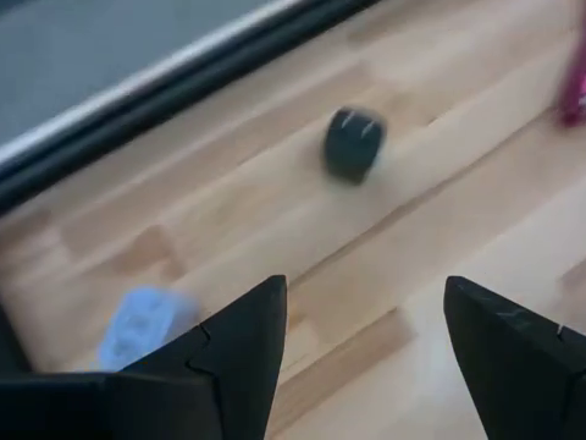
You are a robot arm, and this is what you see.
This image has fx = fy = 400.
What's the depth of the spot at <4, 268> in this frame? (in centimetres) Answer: 26.2 centimetres
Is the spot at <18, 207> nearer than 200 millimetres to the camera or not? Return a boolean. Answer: false
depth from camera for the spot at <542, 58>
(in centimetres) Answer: 26.5 centimetres
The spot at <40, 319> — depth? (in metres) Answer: 0.254 metres
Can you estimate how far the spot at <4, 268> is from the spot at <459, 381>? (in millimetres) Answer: 290 millimetres
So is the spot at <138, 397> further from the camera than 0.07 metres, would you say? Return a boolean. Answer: false
